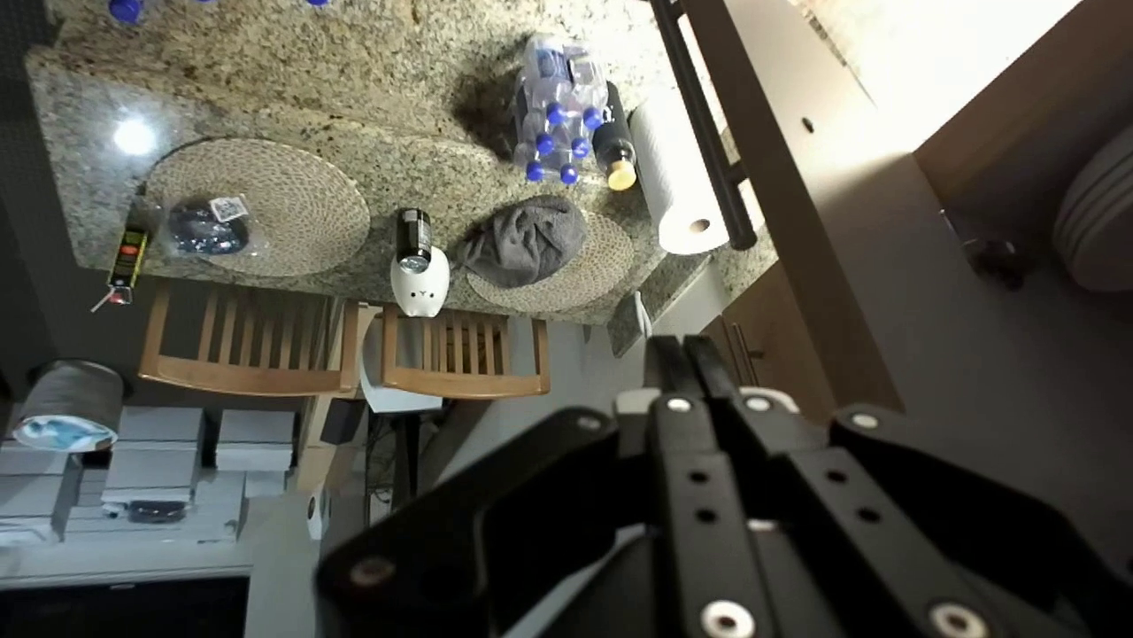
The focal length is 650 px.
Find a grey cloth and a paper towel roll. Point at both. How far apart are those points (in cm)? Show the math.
Grey cloth: pixel (527, 242), depth ≈ 130.4 cm
Paper towel roll: pixel (678, 178), depth ≈ 114.8 cm
Difference across the image ≈ 29.2 cm
Depth difference = 130.4 − 114.8 = 15.6 cm
Distance = √(difference across the image² + depth difference²) = √(29.2² + 15.6²) = 33.1 cm
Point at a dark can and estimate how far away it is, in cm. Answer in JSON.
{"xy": [414, 234], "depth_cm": 123.9}
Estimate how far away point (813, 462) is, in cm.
10.2
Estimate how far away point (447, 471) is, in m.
3.098
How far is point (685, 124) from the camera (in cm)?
121.2
